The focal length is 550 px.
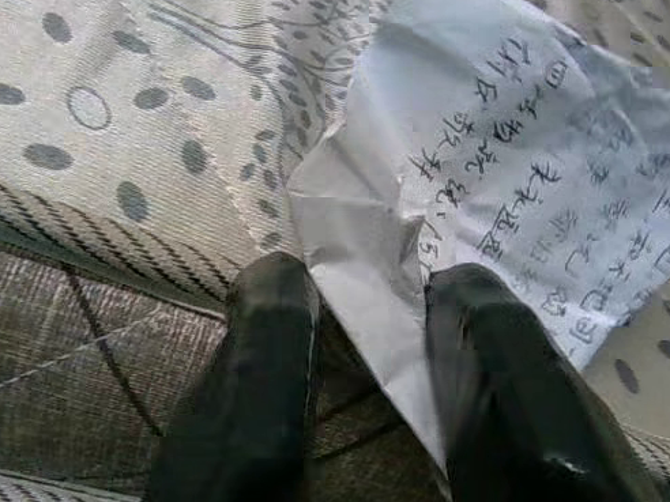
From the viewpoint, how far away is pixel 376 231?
0.355 ft

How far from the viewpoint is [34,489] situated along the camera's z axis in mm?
124

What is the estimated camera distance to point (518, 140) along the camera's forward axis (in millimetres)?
112

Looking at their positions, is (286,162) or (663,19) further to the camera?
(663,19)

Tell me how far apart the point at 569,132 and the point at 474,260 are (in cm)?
3.1

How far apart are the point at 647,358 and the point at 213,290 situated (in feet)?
0.347

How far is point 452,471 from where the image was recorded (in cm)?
8.3

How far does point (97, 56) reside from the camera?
122mm

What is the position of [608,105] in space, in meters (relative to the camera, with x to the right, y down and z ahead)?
(0.053, -0.028, 0.108)

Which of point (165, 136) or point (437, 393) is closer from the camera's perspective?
point (437, 393)

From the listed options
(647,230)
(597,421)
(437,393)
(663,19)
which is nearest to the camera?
(597,421)

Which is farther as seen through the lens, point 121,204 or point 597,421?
point 121,204

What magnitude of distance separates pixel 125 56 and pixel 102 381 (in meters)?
0.072

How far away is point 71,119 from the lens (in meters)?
0.112

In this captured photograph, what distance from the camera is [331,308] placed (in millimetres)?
106

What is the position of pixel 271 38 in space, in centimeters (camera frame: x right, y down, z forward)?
(-1.6, -5.5, 14.4)

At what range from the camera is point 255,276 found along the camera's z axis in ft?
0.330

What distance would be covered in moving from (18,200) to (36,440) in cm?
5.0

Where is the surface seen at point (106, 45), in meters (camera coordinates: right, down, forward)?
(-0.051, -0.046, 0.125)

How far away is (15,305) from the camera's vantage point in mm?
99

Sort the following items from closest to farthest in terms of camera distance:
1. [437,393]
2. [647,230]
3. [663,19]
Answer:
[437,393]
[647,230]
[663,19]

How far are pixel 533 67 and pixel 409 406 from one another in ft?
0.219
